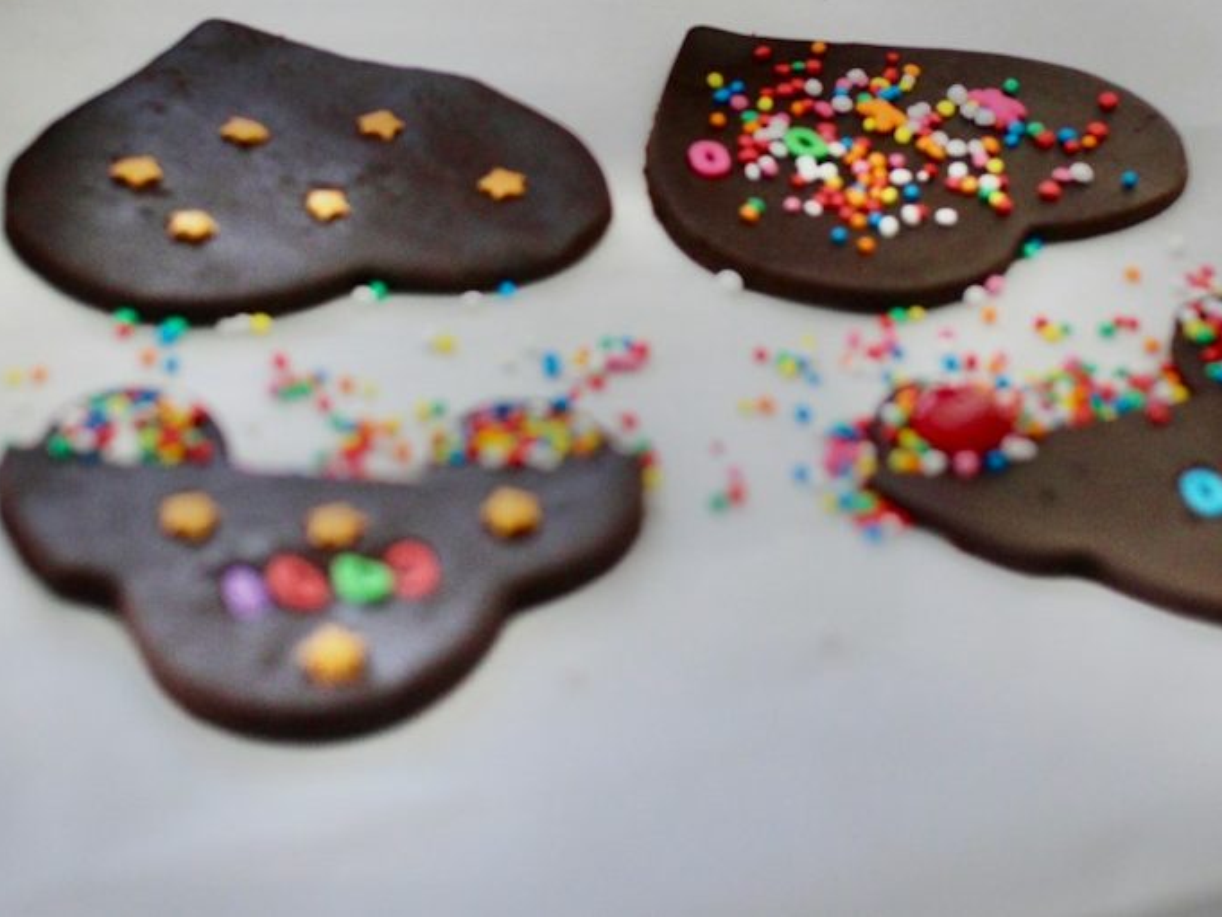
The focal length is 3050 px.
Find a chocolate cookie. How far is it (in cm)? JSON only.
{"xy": [314, 553], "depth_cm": 40.6}
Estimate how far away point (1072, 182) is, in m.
0.490
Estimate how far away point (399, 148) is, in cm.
48.1
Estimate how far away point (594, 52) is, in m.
0.515
